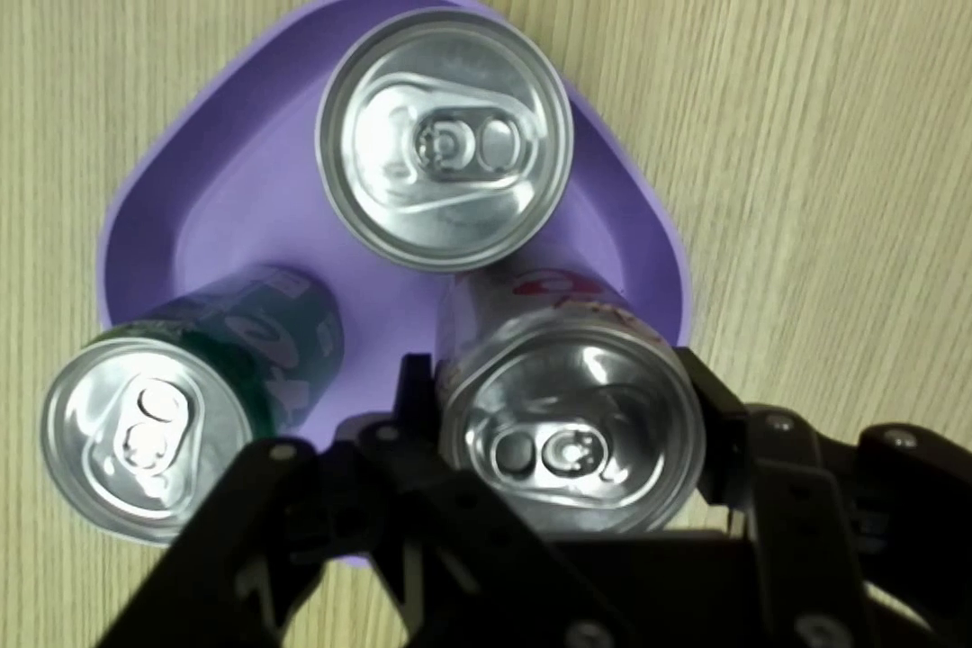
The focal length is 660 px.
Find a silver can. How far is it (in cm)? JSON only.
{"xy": [445, 136], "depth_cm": 14.2}
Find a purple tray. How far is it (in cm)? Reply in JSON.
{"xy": [221, 208], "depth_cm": 25.4}
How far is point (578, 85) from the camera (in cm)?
23.8
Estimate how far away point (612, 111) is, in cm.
24.0
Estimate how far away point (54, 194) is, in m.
0.258
